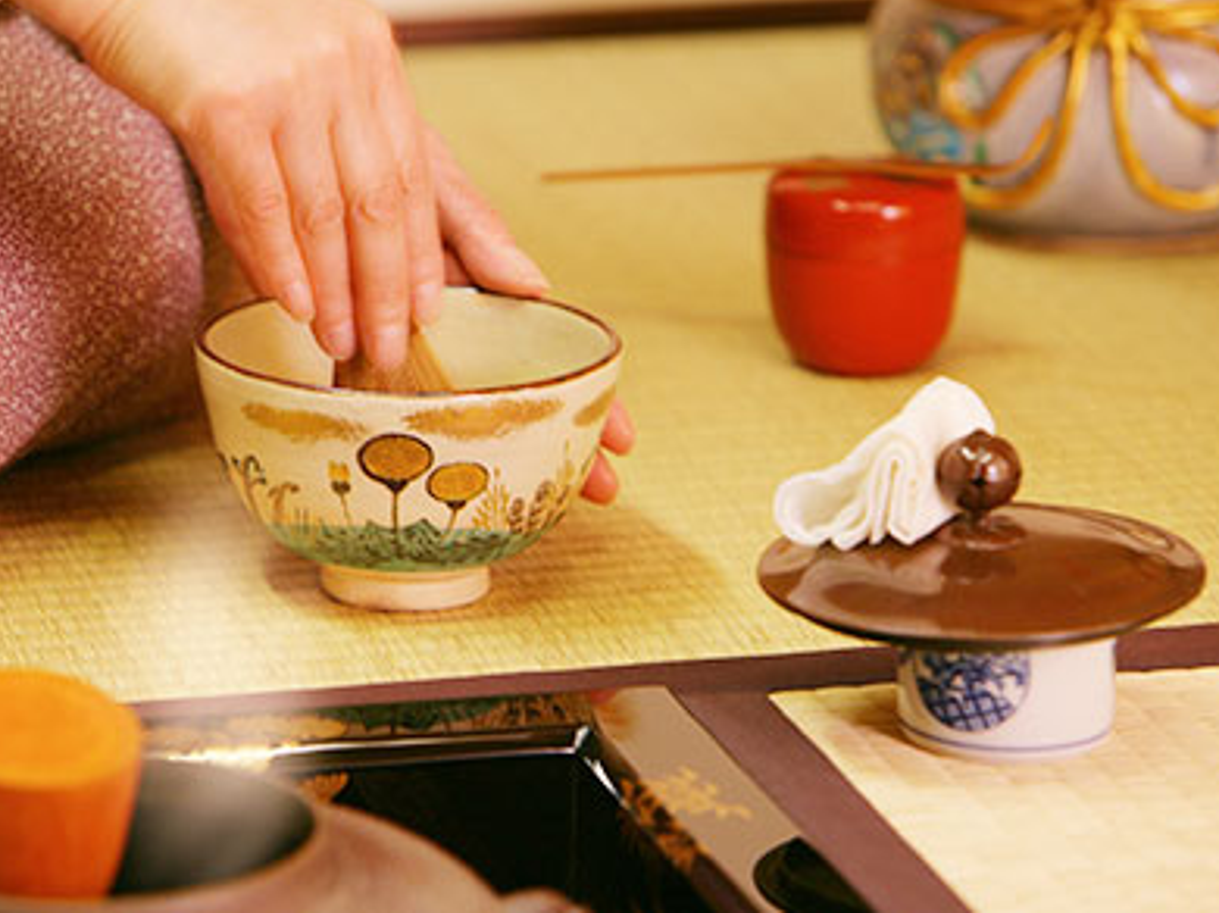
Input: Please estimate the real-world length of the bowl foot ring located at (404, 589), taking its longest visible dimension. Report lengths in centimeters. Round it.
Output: 5 cm
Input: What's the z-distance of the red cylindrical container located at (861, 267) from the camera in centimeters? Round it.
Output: 133 cm
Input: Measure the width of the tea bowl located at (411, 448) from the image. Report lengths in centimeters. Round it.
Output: 11 cm
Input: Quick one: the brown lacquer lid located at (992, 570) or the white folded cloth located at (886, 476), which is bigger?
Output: the brown lacquer lid
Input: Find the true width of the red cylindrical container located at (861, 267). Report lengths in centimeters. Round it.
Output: 7 cm
